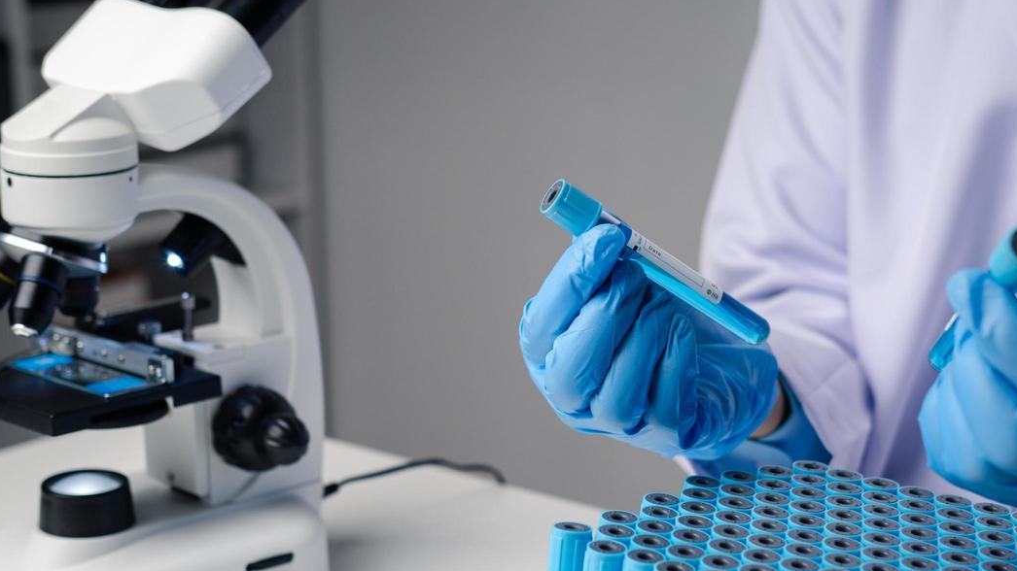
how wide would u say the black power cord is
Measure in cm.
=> 0.5 centimetres
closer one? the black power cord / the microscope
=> the microscope
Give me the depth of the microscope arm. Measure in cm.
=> 113.9 centimetres
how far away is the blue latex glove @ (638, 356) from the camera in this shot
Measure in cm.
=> 98.1 centimetres
